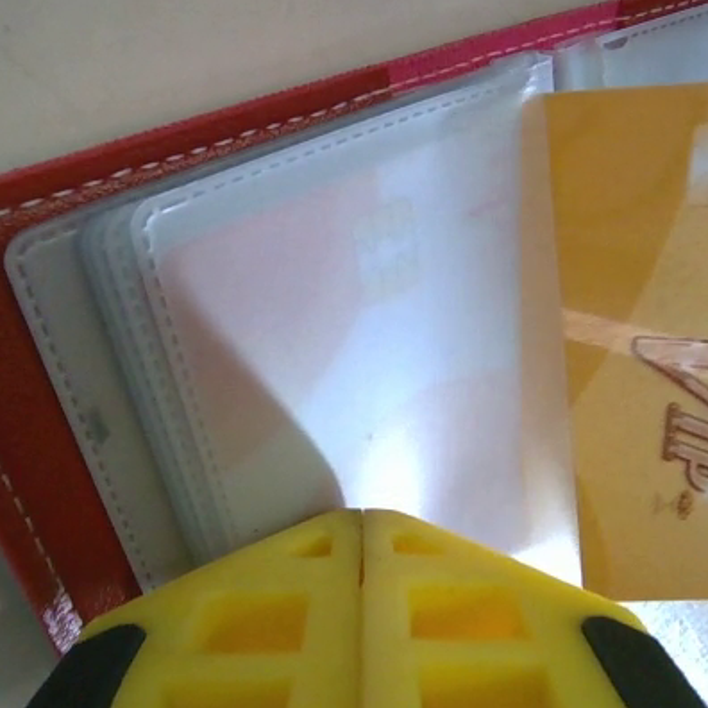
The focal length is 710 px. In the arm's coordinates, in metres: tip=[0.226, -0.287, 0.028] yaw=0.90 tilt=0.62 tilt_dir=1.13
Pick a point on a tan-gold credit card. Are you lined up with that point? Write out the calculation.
Tan-gold credit card: at (691, 322)
Going straight down, the gripper lands at: (317, 503)
Gap right in the picture ≈ 0.048 m
Gap up in the picture ≈ 0.024 m
Picture right, in the arm's axes = (cos(yaw), sin(yaw)) = (cos(0.90), sin(0.90)) = (0.622, 0.783)
Picture up, in the arm's axes = (-sin(yaw), cos(yaw)) = (-0.783, 0.622)
Move = gap right × picture right + gap up × picture up = 0.048 × (0.622, 0.783) + 0.024 × (-0.783, 0.622) = (0.011, 0.053) m
Goal = tip + move = (0.226, -0.287) + (0.011, 0.053) = (0.237, -0.234) m
Distance to move = √(0.011² + 0.053²) = 0.054 m
Lined up (within 0.02 m)? 0.054 ≥ 0.02, so no
